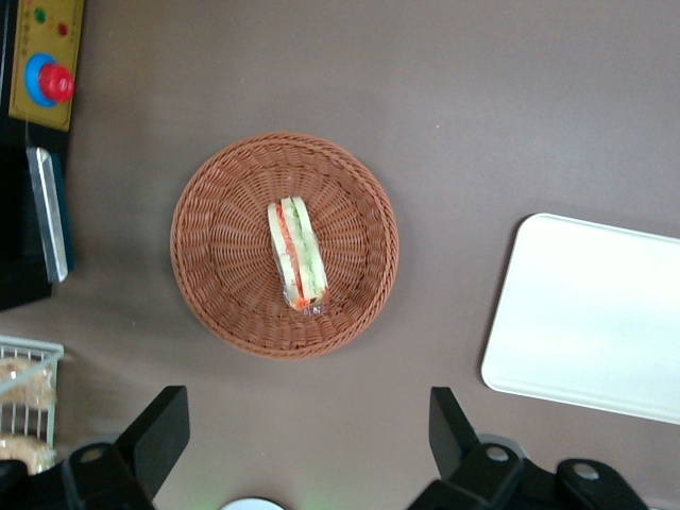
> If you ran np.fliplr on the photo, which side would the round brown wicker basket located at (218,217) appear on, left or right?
right
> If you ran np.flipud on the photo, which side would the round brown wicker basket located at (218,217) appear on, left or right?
left
